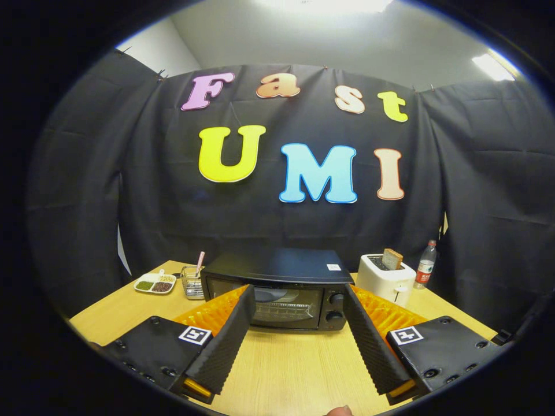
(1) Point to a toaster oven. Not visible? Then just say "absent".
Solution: (281,289)
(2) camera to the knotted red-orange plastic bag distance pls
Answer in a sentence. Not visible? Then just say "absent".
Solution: absent
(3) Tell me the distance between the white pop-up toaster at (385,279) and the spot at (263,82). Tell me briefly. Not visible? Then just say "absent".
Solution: About 1236 millimetres, straight-line.
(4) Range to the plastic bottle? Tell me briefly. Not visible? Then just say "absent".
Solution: Close to 479 millimetres.
